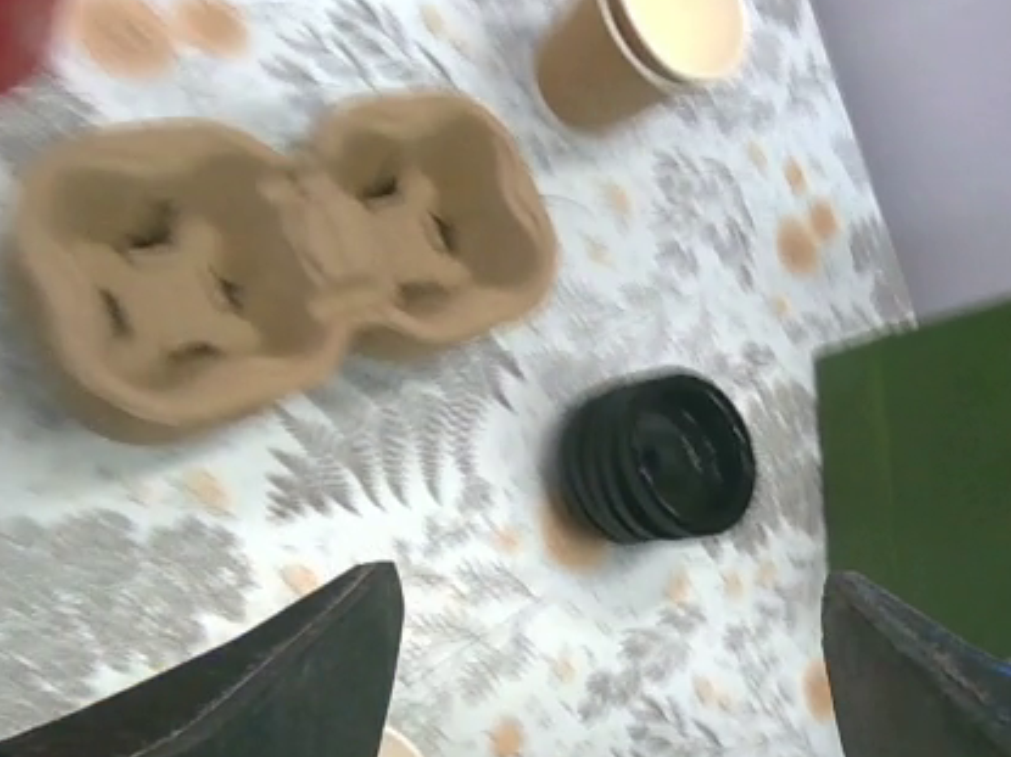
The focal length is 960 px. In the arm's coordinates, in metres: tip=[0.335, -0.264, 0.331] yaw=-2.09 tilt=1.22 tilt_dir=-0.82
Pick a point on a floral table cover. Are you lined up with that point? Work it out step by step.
Floral table cover: pixel (617, 711)
Spot straight below the gripper: (138, 656)
Error right in the image ≈ 0.245 m
Error up in the image ≈ -0.021 m
Image right, in the arm's axes = (cos(yaw), sin(yaw)) = (cos(-2.09), sin(-2.09)) = (-0.496, -0.868)
Image up, in the arm's axes = (-sin(yaw), cos(yaw)) = (0.868, -0.496)
Move = error right × image right + error up × image up = 0.245 × (-0.496, -0.868) + (-0.021) × (0.868, -0.496) = (-0.140, -0.202) m
New position = tip + move = (0.335, -0.264) + (-0.140, -0.202) = (0.195, -0.466) m
Distance to move = √((-0.140)² + (-0.202)²) = 0.246 m
Lined up (within 0.02 m)? 0.246 ≥ 0.02, so no
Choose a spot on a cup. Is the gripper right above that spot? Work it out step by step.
Cup: pixel (654, 27)
Spot straight below the gripper: (138, 656)
Error right in the image ≈ 0.173 m
Error up in the image ≈ 0.306 m
Image right, in the arm's axes = (cos(yaw), sin(yaw)) = (cos(-2.09), sin(-2.09)) = (-0.496, -0.868)
Image up, in the arm's axes = (-sin(yaw), cos(yaw)) = (0.868, -0.496)
Move = error right × image right + error up × image up = 0.173 × (-0.496, -0.868) + 0.306 × (0.868, -0.496) = (0.180, -0.302) m
New position = tip + move = (0.335, -0.264) + (0.180, -0.302) = (0.515, -0.566) m
Distance to move = √(0.180² + (-0.302)²) = 0.352 m
Lined up (within 0.02 m)? 0.352 ≥ 0.02, so no
